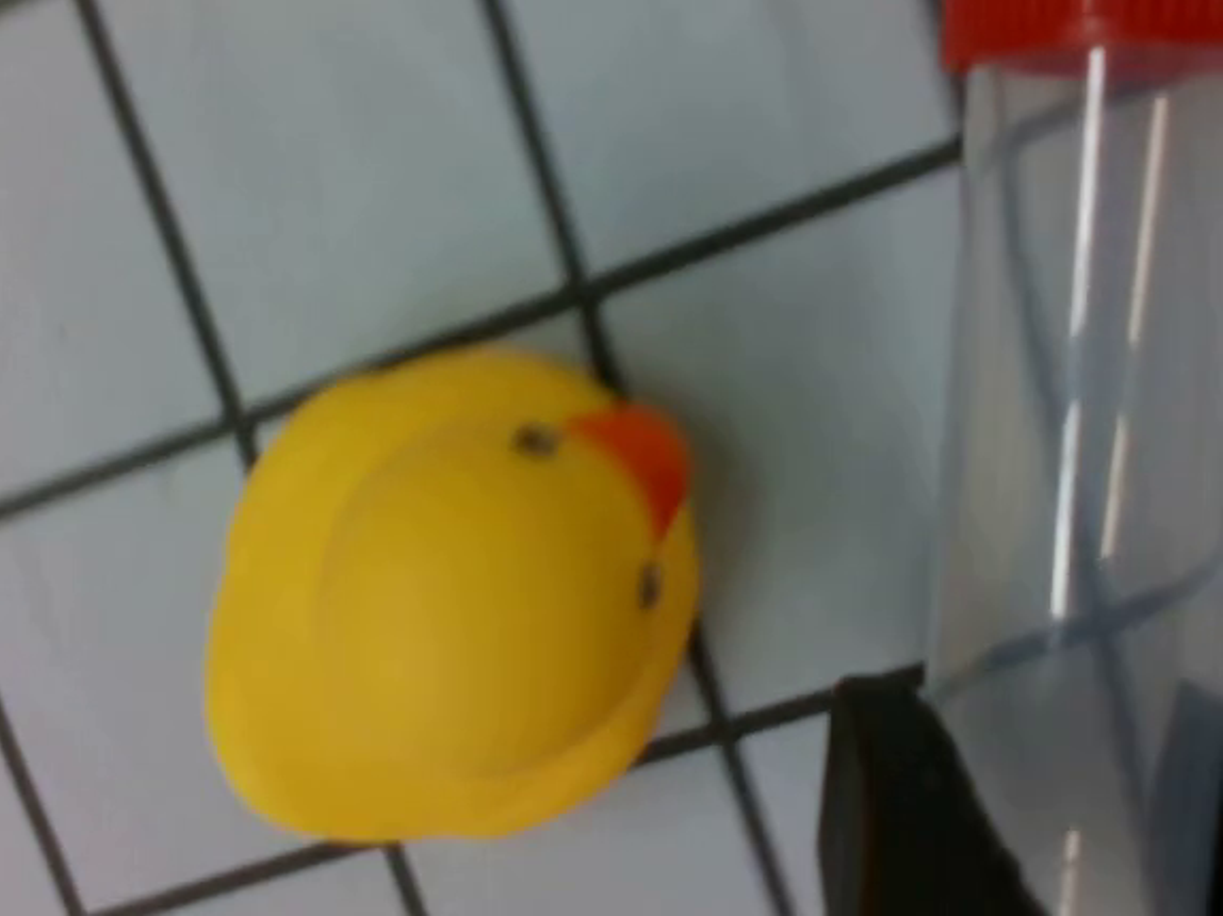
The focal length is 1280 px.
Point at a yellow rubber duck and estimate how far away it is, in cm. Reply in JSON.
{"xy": [459, 599], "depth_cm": 10.2}
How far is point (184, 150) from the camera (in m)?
0.144
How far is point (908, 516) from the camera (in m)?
0.139
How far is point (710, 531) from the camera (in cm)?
14.2
